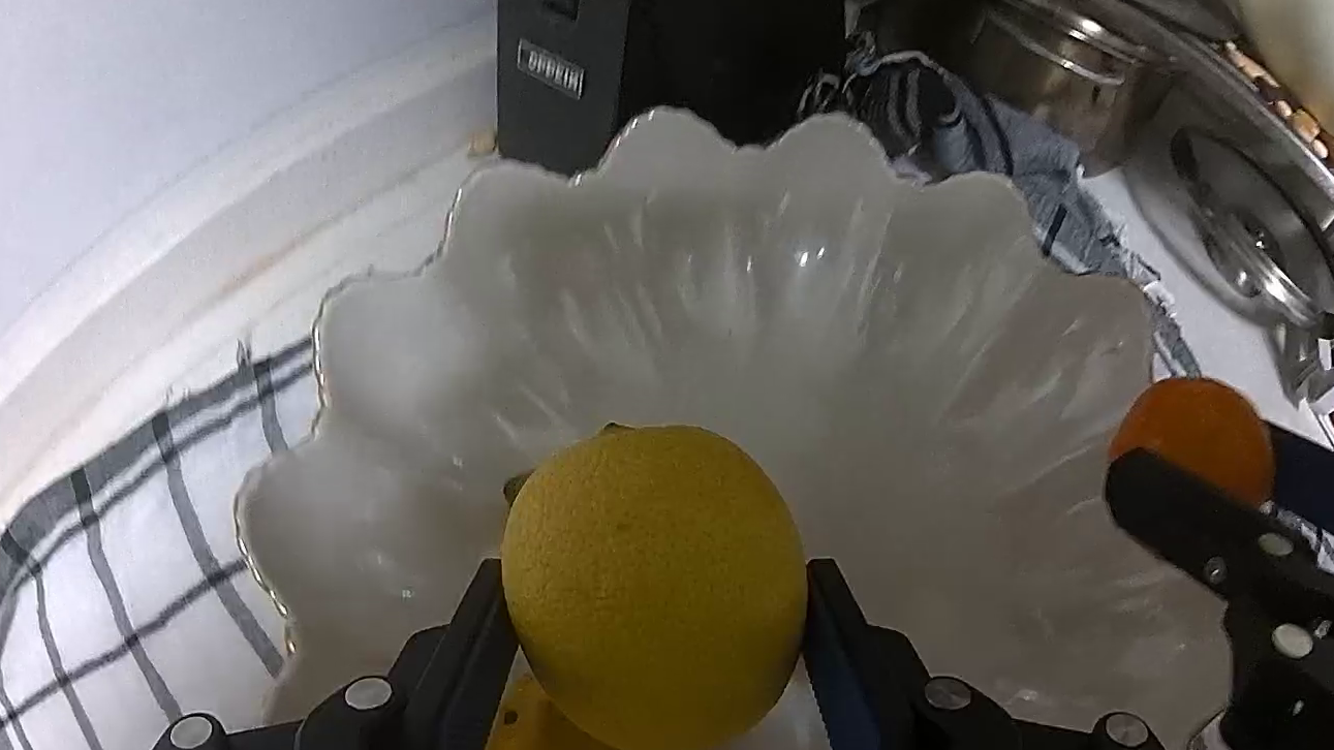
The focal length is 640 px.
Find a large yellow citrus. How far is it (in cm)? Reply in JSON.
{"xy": [655, 583], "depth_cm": 9.0}
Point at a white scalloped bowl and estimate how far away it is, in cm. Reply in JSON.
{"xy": [931, 392], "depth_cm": 21.8}
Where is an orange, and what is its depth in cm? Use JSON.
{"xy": [1201, 424], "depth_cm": 10.1}
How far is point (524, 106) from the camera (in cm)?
24.9
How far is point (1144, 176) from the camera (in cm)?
32.0
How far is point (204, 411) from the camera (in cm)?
21.6
